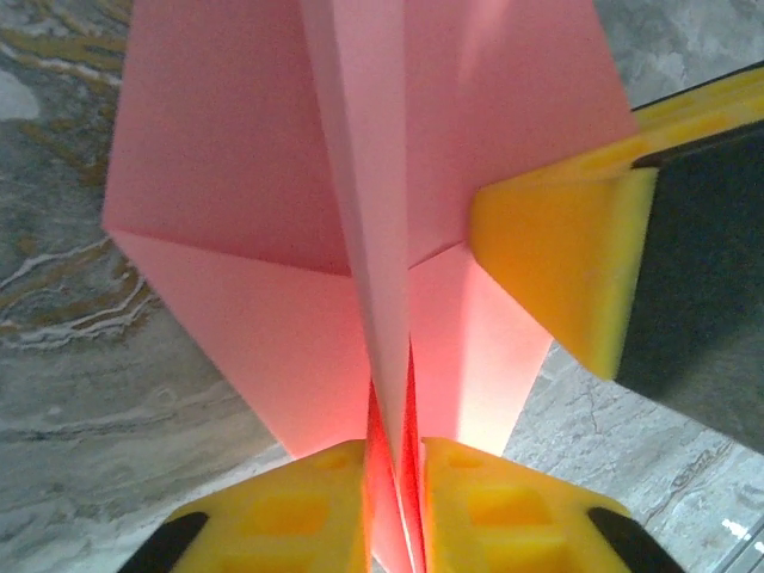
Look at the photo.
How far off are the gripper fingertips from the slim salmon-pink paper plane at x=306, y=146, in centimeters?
6.3 cm
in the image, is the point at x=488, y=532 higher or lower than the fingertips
lower
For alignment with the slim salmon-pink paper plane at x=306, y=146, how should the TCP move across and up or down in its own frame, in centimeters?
1.6 cm to the left, 5.8 cm up
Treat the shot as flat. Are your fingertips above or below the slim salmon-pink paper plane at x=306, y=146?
below
